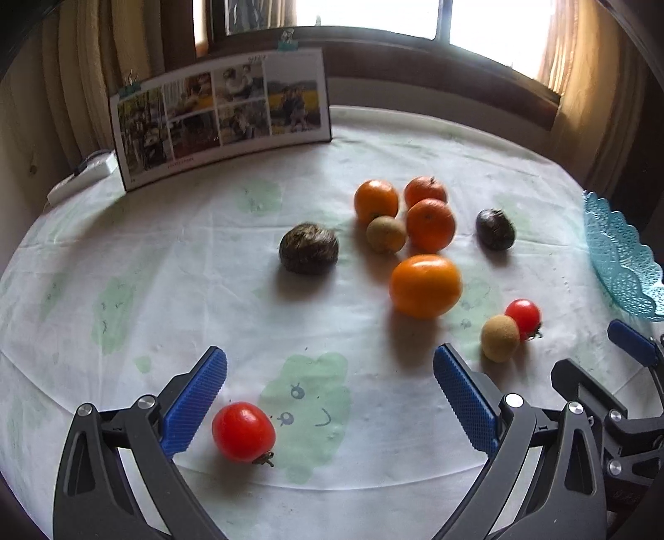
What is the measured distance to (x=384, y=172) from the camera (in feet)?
0.87

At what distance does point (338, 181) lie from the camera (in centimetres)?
24.6

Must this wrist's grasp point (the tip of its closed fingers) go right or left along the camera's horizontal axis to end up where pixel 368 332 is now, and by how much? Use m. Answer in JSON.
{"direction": "right", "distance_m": 0.022}

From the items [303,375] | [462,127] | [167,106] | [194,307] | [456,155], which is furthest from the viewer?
[462,127]

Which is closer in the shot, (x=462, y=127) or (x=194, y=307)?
(x=194, y=307)

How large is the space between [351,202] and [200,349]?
0.17 meters

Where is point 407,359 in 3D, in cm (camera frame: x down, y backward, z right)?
(4.7, -13.0, 4.3)

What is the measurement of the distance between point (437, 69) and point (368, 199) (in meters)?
0.67

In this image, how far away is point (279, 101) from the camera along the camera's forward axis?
26.8 cm

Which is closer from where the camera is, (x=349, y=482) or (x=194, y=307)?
(x=349, y=482)

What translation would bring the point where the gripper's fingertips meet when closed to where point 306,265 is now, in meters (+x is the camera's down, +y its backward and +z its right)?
(-0.040, -0.027, -0.014)

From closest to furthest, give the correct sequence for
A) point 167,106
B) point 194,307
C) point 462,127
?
point 194,307
point 167,106
point 462,127

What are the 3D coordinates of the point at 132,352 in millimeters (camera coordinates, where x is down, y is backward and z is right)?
(50, -123, -127)

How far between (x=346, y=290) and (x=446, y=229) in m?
0.08

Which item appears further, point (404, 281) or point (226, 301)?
point (226, 301)

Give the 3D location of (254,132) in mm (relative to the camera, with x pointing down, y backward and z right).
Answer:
(-180, -279, -96)

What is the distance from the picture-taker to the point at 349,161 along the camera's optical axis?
0.28 m

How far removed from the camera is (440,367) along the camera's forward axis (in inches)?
4.01

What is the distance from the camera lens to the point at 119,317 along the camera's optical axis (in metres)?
0.14

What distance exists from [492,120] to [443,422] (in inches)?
34.42

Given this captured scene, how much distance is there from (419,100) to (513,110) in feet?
1.17

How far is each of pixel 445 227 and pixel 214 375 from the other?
0.552 feet

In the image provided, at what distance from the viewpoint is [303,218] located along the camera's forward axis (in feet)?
0.68

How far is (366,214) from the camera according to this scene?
188 mm

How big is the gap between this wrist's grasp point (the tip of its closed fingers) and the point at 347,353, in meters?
0.01

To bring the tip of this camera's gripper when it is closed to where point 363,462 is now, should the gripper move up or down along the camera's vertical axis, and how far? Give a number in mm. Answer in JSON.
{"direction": "down", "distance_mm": 54}

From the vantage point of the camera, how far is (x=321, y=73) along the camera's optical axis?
0.26 meters
